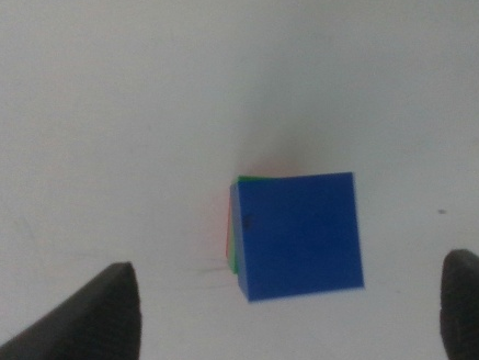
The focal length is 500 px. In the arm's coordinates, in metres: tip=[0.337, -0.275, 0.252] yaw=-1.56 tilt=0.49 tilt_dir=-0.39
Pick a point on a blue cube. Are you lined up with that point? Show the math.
Blue cube: at (299, 236)
Spot straight below the gripper: (246, 259)
Error right in the image ≈ 0.024 m
Error up in the image ≈ 0.009 m
Image right, in the arm's axes = (cos(yaw), sin(yaw)) = (cos(-1.56), sin(-1.56)) = (0.011, -1.000)
Image up, in the arm's axes = (-sin(yaw), cos(yaw)) = (1.000, 0.011)
Move = error right × image right + error up × image up = 0.024 × (0.011, -1.000) + 0.009 × (1.000, 0.011) = (0.009, -0.024) m
Target = tip + move = (0.337, -0.275) + (0.009, -0.024) = (0.346, -0.299) m
Distance to move = √(0.009² + (-0.024)²) = 0.026 m
Lined up (within 0.02 m)? 0.026 ≥ 0.02, so no
